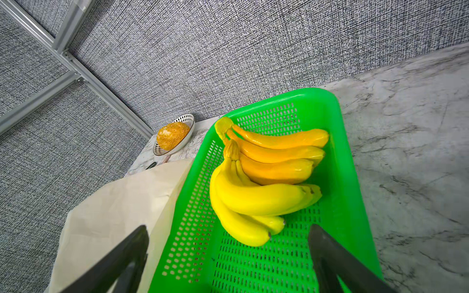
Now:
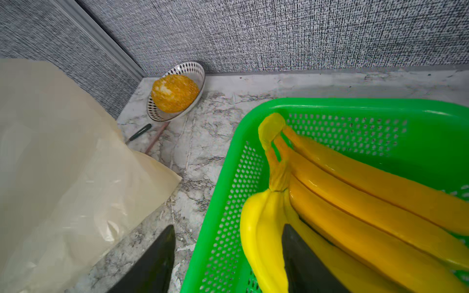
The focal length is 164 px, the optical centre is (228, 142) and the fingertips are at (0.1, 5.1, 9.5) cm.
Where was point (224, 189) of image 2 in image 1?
[197, 168]
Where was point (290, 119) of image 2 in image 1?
[239, 123]
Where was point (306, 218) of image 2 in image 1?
[252, 178]
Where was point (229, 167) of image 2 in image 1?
[200, 154]
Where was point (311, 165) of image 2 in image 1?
[253, 146]
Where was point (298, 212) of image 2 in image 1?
[248, 175]
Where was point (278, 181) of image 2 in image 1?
[227, 150]
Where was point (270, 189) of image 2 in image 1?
[225, 158]
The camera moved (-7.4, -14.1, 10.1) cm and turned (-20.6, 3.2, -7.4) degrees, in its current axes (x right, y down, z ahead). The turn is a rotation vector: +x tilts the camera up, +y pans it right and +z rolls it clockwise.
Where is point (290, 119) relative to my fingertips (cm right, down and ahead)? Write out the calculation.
Same point in image 1: (239, 123)
Lens distortion: small
With the camera's turn undone = (239, 123) rotated by (20.6, -3.2, 7.4) degrees = (237, 59)
Shift in y = 59 - 119 = -60 px
Pixels from centre = 59 - 142 = -83 px
Depth = (focal length * move down - pixels from centre * move ahead) / shift = (164 * (-14.1) - (-83) * 10.1) / (-60) = (-2312.4 - (-838.3)) / (-60) = -1474.1 / (-60) = 24.6 cm
Right of the camera ≈ 9.3 cm
Down from the camera ≈ -3.2 cm
Offset = (right, down, depth) - fingertips = (9.3, -3.2, 24.6) - (0.1, 5.1, 9.5) = (9.2, -8.3, 15.1) cm
Between the fingers? no
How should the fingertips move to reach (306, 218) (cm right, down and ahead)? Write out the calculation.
Same point in image 1: (252, 178)
Lens distortion: small
With the camera's turn undone = (252, 178) rotated by (20.6, -3.2, 7.4) degrees = (241, 121)
Shift in y = 121 - 218 = -97 px
Pixels from centre = 121 - 142 = -21 px
Depth = (focal length * move down - pixels from centre * move ahead) / shift = (164 * (-14.1) - (-21) * 10.1) / (-97) = (-2312.4 - (-212.1)) / (-97) = -2100.3 / (-97) = 21.7 cm
Right of the camera ≈ 10.2 cm
Down from the camera ≈ 9.3 cm
Offset = (right, down, depth) - fingertips = (10.2, 9.3, 21.7) - (0.1, 5.1, 9.5) = (10.1, 4.2, 12.2) cm
Between the fingers? no
